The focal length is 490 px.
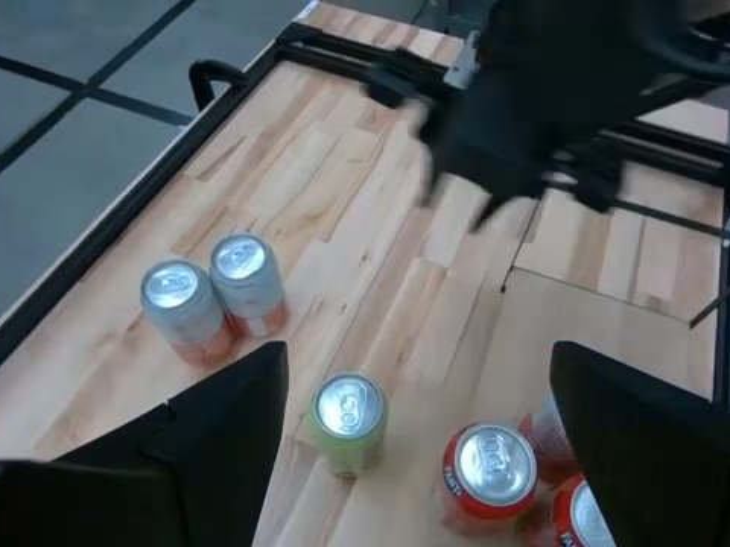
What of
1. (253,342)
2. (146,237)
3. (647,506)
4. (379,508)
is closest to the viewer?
(647,506)

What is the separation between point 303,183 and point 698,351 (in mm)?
534

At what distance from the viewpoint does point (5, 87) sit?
6.819 ft

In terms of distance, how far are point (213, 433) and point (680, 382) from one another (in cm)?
54.7

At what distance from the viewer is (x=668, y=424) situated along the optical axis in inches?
2.69

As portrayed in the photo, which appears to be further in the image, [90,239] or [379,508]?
[90,239]

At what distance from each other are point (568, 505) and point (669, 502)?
0.941 feet

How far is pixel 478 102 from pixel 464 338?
338 millimetres

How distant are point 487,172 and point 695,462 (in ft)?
0.795

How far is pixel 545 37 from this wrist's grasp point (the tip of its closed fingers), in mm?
188

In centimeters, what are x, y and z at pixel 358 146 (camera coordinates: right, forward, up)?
(-1.0, 74.5, 19.1)

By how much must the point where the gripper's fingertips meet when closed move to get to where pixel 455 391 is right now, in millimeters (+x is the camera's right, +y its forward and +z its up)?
(85, 416, -106)

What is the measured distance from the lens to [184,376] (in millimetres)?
525

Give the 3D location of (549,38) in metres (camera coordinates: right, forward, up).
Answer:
(0.085, 0.223, 0.108)

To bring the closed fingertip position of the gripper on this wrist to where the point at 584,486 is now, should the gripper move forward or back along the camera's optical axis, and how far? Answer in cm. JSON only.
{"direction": "forward", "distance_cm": 19.9}

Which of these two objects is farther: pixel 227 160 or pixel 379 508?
pixel 227 160

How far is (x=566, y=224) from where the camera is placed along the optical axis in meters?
0.657

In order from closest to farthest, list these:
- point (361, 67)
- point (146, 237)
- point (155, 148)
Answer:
point (146, 237), point (361, 67), point (155, 148)

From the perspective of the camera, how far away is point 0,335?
0.531 meters

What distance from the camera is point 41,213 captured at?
1701 mm

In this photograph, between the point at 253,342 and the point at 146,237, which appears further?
the point at 146,237

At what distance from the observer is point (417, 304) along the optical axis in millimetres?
586

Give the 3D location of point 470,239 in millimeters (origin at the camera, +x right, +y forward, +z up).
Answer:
(139, 646, 45)

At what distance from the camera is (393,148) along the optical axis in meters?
0.747

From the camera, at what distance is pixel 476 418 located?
1.507 feet

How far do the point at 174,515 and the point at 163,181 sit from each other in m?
0.691

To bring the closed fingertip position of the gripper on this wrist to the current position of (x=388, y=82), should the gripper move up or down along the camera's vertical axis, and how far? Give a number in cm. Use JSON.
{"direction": "up", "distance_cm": 14.8}
